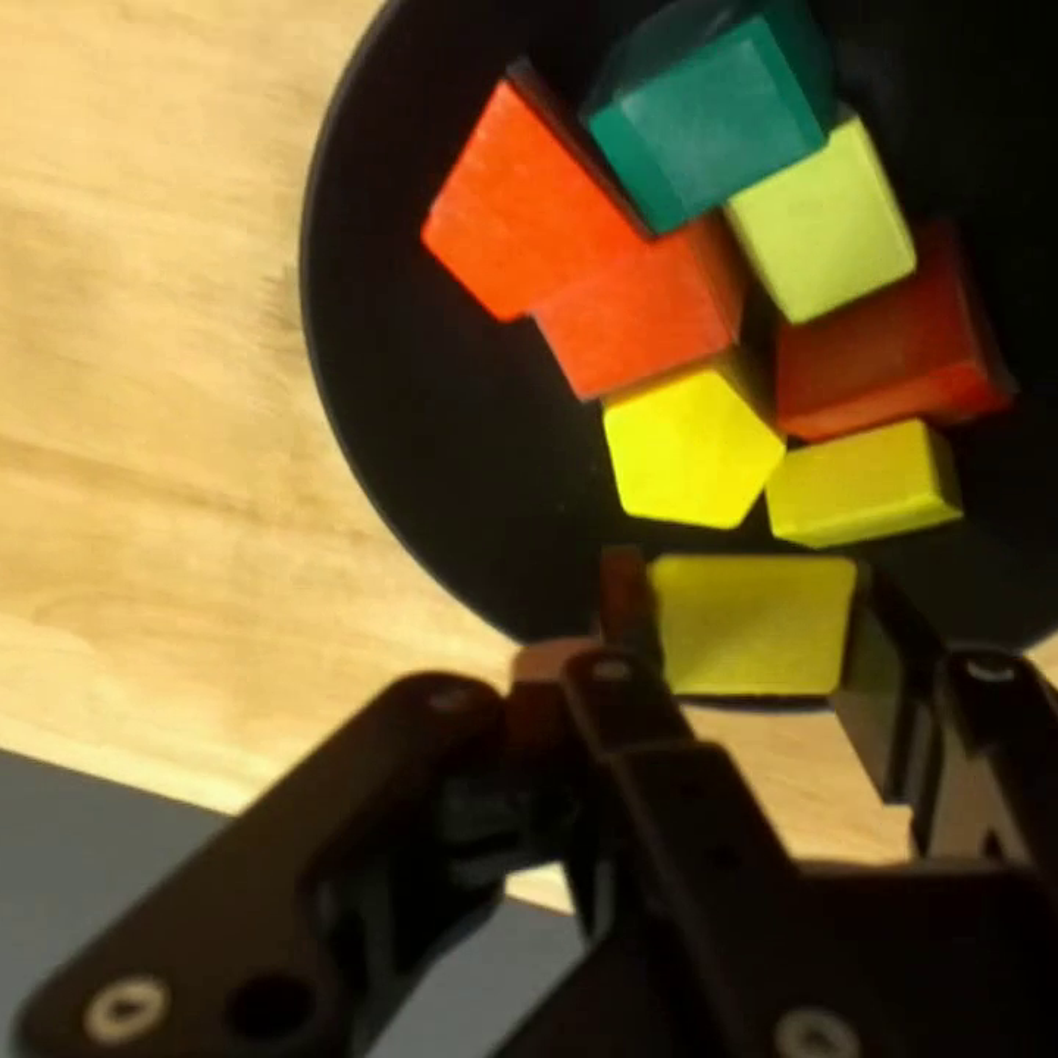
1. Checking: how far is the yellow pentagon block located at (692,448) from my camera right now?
23.4 centimetres
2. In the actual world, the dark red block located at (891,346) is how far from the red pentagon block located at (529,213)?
7.7 centimetres
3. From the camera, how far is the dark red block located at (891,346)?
21.8 centimetres
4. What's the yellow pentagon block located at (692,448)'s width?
3.7 centimetres
